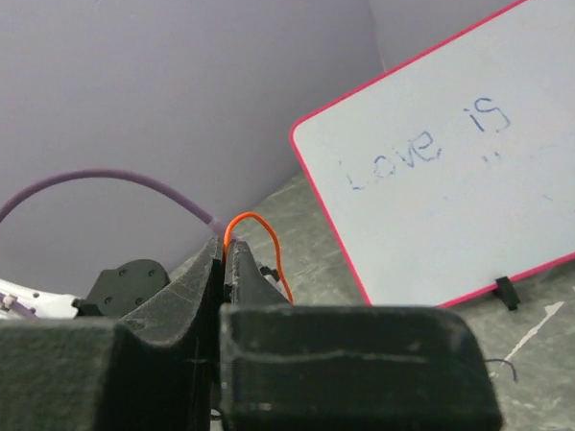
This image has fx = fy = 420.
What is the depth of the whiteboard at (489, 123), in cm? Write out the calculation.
Real size ~ 29.7 cm
Endpoints: (449, 39), (556, 264)
Size in the image = sqrt((556 - 449)**2 + (264 - 39)**2) = 249 px
Depth = focal length * real size / size in the image = 420 * 29.7 / 249 = 50.1 cm
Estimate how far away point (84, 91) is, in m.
0.643
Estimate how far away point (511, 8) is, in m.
0.509
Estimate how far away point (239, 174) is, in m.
0.821
